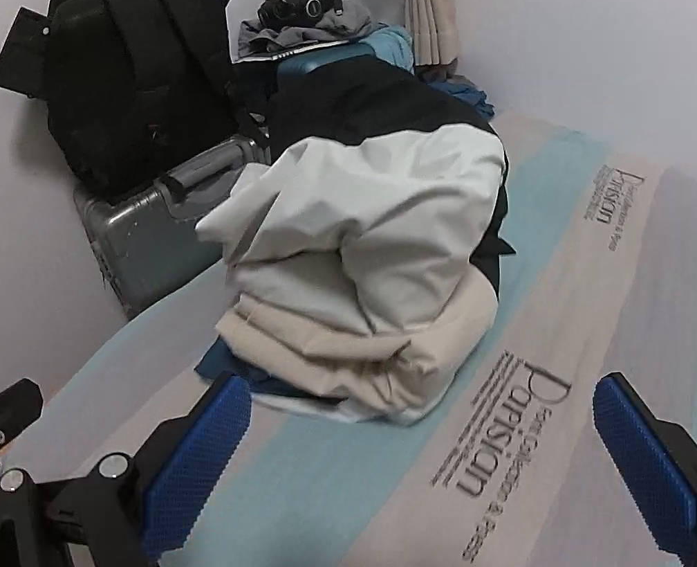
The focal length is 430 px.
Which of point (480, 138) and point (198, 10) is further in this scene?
point (198, 10)

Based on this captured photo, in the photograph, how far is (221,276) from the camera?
25.13 inches

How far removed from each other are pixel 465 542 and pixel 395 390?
166 mm

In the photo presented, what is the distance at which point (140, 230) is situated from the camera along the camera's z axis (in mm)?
671

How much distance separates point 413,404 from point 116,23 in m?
0.682

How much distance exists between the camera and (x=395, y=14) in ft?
3.172

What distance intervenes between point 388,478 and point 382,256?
216mm

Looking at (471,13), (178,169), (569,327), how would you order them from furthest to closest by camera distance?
(471,13), (178,169), (569,327)

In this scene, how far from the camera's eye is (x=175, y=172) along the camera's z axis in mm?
693

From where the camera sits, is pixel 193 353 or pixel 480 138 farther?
pixel 193 353

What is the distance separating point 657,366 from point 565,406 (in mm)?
156

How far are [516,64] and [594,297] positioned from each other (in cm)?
68.8

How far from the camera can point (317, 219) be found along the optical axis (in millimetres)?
336

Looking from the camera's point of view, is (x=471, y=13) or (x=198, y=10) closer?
(x=198, y=10)

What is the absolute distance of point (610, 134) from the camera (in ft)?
2.780

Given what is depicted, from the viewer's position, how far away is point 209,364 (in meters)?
0.485

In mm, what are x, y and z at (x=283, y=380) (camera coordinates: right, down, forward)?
(-70, 101, 439)

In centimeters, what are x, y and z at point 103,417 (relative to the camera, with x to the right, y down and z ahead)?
(-30.7, 16.4, 44.3)

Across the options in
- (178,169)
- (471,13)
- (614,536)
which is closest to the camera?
(614,536)

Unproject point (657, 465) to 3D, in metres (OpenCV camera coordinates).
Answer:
(0.063, 0.040, 0.066)

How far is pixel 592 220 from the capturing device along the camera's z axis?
2.214 ft

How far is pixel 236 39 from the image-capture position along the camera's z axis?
846 mm

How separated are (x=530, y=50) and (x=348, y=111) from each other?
0.714 meters
